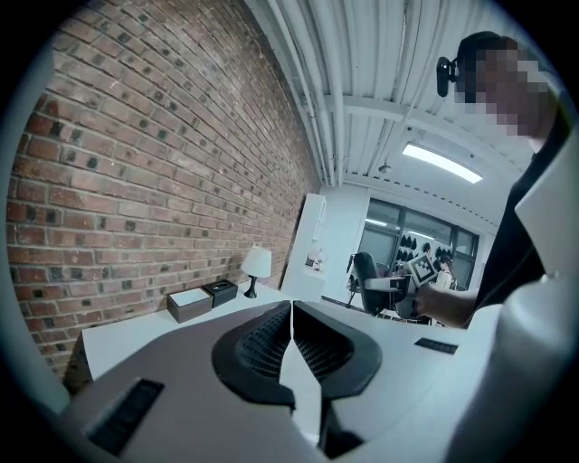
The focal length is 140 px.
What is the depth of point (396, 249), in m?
2.776
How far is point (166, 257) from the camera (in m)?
0.481
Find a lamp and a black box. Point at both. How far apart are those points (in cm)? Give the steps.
Lamp: at (256, 264), depth ≈ 87.6 cm
Black box: at (223, 289), depth ≈ 74.2 cm
Difference in the image plane ≈ 22.3 cm
Depth difference = 87.6 - 74.2 = 13.4 cm
Distance = √(difference in the image plane² + depth difference²) = √(22.3² + 13.4²) = 26.0 cm
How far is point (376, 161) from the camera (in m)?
2.147
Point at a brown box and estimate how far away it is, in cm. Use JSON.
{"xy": [187, 304], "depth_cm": 49.6}
